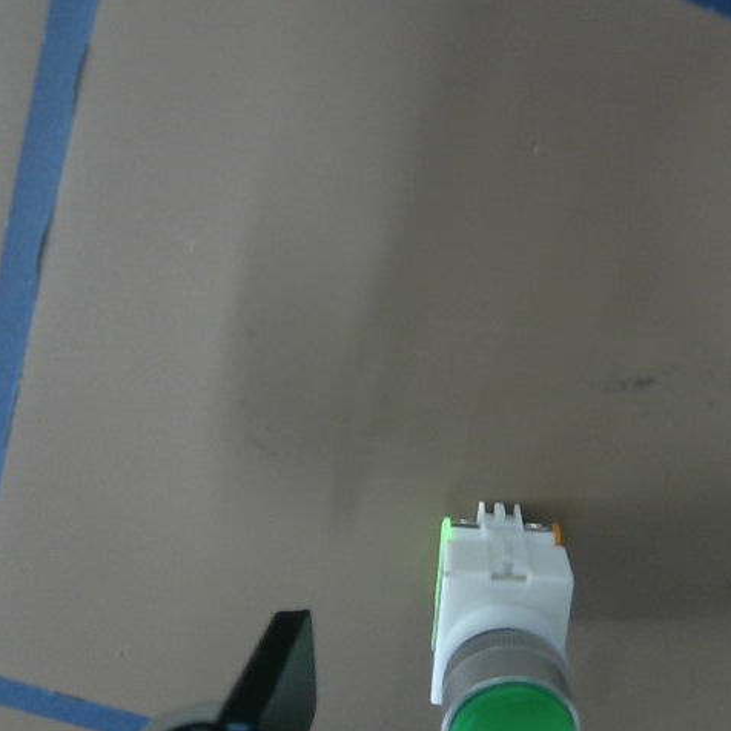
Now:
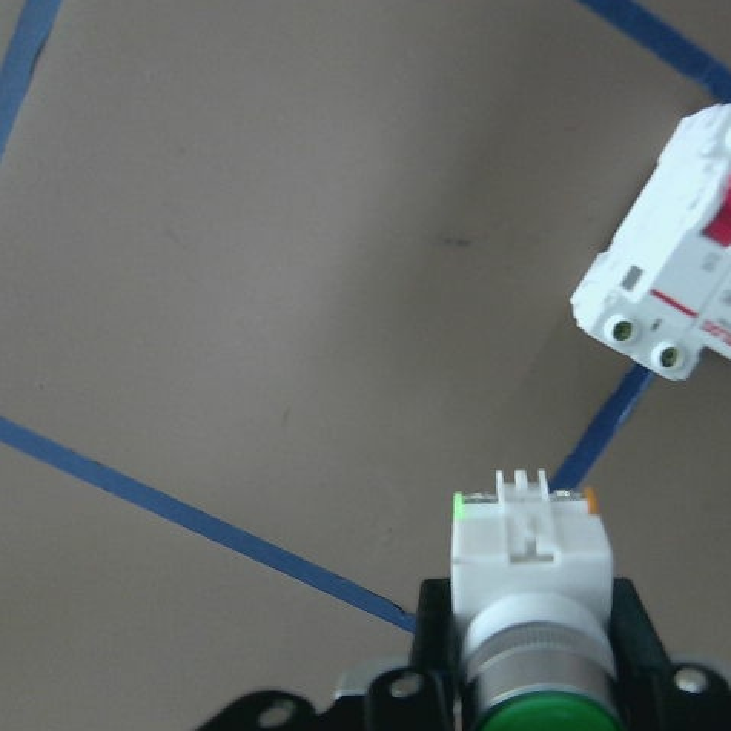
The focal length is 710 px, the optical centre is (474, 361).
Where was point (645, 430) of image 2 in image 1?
out of view
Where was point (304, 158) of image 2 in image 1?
[416, 315]
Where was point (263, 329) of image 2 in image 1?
[392, 540]
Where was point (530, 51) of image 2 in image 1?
[707, 114]
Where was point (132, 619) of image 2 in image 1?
out of view
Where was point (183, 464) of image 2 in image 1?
hidden
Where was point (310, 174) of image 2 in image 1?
[427, 333]
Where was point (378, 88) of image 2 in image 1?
[503, 204]
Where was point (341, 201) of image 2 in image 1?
[473, 361]
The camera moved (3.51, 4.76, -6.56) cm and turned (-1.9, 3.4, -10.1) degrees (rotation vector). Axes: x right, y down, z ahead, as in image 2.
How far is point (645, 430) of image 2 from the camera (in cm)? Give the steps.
Match in image 1: out of view, so can't triangulate
Depth by eye ≈ 27.3 cm
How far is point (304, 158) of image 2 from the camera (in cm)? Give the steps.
Match in image 1: (416, 315)
Lens distortion: small
Corrected for the turn = (416, 315) rotated by (1.9, -3.4, 10.1) degrees = (384, 278)
Disparity in y = 278 − 158 = 120 px
Pixels from centre = 278 − 361 = -83 px
Depth = (focal length × move down − pixels from centre × move ahead) / disparity = (710 × 4.76 − (-83) × (-6.56)) / 120 = (3379.6 − 544.48) / 120 = 2835.12 / 120 = 23.6 cm
